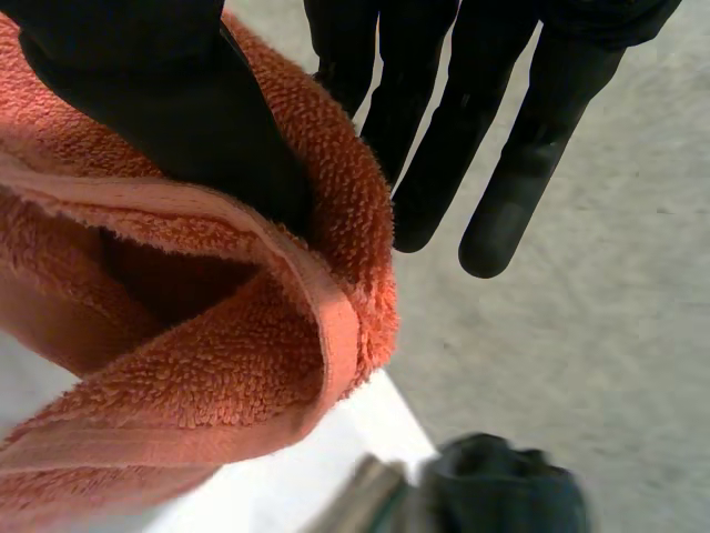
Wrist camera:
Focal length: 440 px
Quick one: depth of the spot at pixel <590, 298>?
The distance between the lens and the spot at pixel <590, 298> is 592 millimetres.

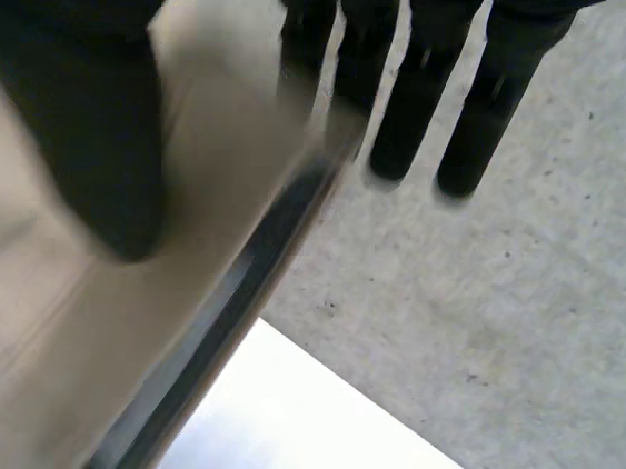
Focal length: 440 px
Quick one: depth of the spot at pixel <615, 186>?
The distance between the lens and the spot at pixel <615, 186> is 509 millimetres.

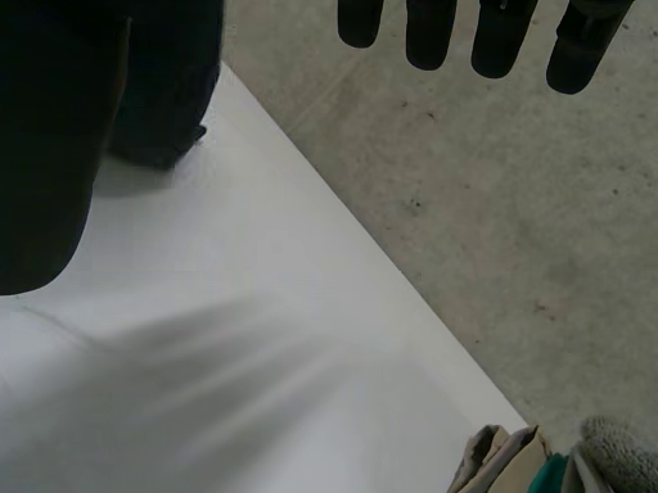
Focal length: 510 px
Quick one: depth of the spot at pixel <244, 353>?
The distance between the lens and the spot at pixel <244, 353> is 306 millimetres.

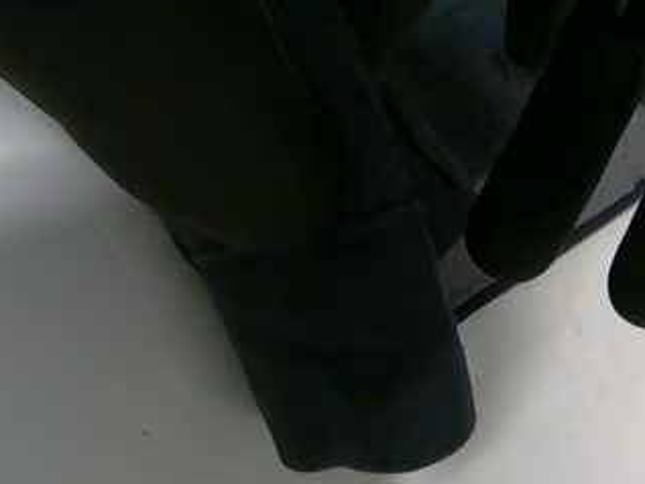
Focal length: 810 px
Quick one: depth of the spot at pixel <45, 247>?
The distance between the lens and the spot at pixel <45, 247> is 147 millimetres.

